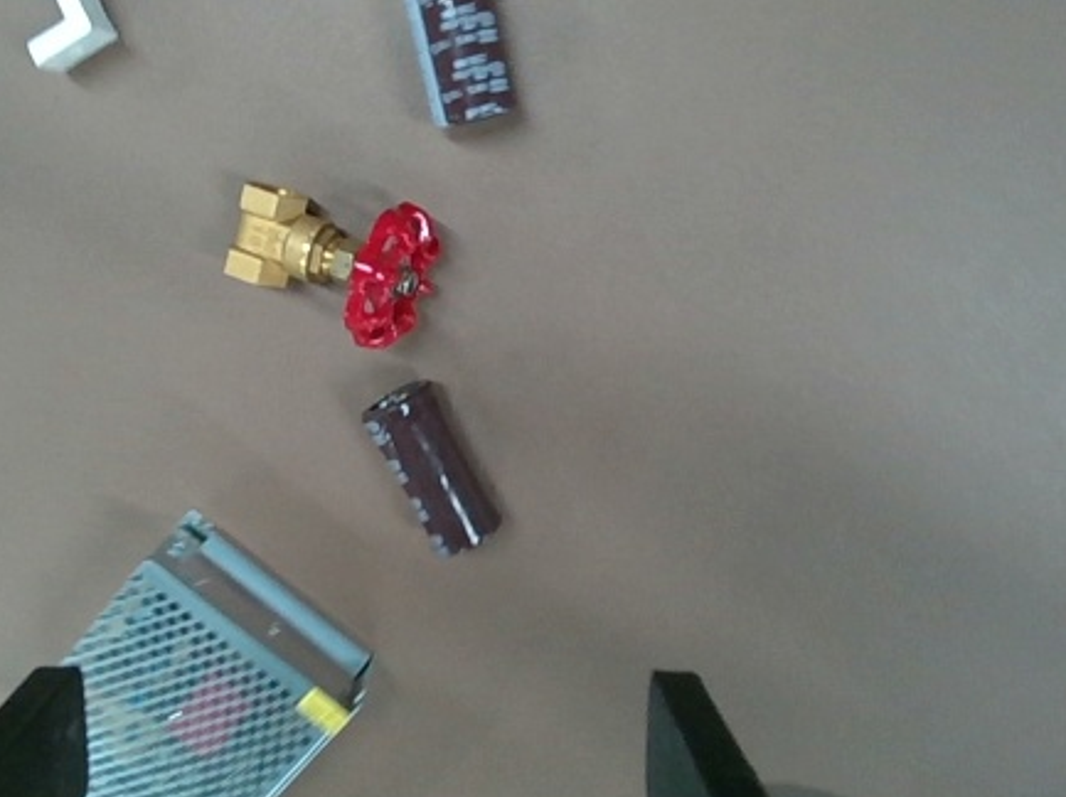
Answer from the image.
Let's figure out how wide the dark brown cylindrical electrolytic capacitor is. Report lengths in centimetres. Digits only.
2.4

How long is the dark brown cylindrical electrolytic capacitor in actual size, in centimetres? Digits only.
6.4

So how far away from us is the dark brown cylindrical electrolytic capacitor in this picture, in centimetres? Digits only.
34.6

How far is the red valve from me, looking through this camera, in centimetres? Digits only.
31.8

